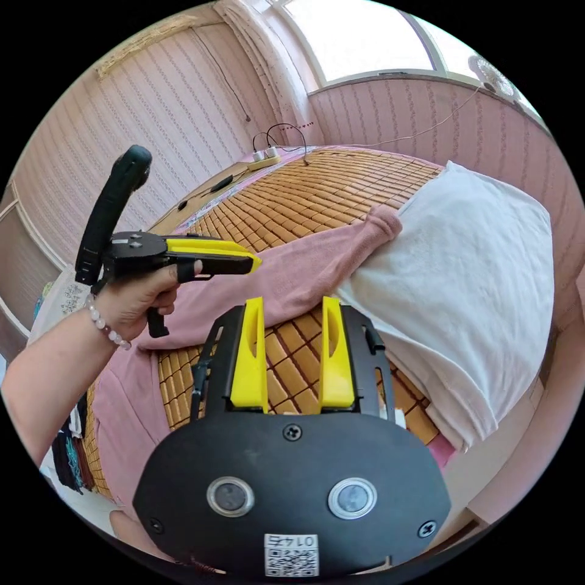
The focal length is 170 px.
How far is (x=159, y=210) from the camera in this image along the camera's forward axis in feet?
4.187

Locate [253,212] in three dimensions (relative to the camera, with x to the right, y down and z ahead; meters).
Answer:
(-0.120, -0.255, 0.460)

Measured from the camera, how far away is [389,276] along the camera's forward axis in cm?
16.7

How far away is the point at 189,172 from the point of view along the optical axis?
121.6 cm

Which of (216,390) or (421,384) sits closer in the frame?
(216,390)

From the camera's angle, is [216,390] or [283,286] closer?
[216,390]

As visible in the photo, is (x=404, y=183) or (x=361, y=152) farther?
(x=361, y=152)

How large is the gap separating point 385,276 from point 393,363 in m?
0.096

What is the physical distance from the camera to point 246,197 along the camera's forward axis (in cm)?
56.1

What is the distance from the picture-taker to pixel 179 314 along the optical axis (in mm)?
317

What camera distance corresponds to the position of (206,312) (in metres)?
0.286

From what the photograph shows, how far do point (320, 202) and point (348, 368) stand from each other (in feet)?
1.312

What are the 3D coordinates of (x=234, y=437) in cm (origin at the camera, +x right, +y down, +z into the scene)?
(-1.9, 4.4, 4.1)

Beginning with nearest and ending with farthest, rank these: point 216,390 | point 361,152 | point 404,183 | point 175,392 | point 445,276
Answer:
point 216,390 → point 445,276 → point 175,392 → point 404,183 → point 361,152

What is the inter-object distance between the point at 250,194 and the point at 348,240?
50.6cm

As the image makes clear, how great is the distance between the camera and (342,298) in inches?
7.84

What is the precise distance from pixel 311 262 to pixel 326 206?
185mm

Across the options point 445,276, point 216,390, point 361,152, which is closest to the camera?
point 216,390

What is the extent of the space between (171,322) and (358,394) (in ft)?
1.268

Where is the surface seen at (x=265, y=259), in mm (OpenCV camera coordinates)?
(-50, -70, 297)

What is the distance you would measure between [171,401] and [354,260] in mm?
356

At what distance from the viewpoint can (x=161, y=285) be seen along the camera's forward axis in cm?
13.2

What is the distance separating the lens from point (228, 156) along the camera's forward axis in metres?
1.297
